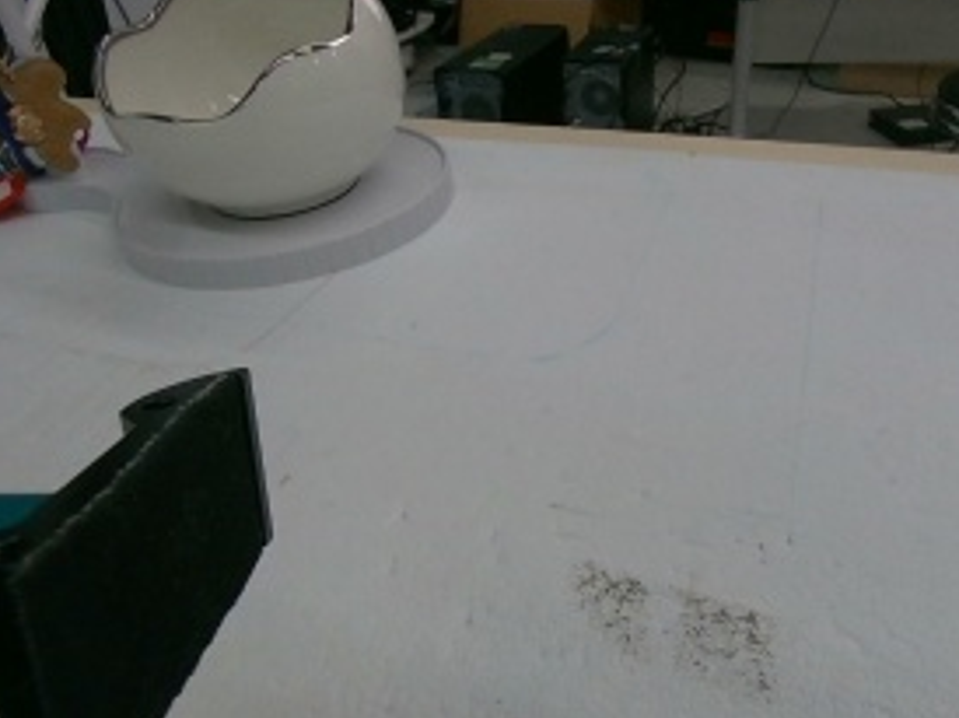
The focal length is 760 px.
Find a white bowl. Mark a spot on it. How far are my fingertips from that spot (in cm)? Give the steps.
Where the fingertips would meet: pixel (602, 411), depth ~ 11.2 cm
White bowl: pixel (302, 110), depth ~ 30.9 cm
Forward = object depth - fingertip depth = 30.9 - 11.2 = 19.7 cm
Right of the fingertips ~ -10.6 cm
Down from the fingertips ~ -11.1 cm
Straight-line distance = sqrt(forward**2 + right**2 + down**2) = sqrt(19.7**2 + (-10.6)**2 + (-11.1)**2) = 25.0 cm
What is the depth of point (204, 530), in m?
0.078
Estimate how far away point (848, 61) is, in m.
2.028
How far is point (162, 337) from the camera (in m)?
0.304
